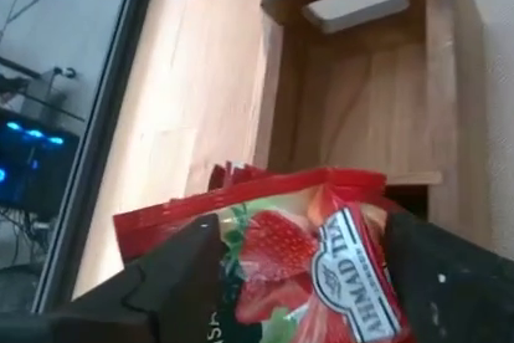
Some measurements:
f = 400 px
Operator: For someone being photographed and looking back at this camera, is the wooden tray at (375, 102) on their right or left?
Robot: Left
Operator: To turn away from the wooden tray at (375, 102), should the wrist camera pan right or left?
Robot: Left
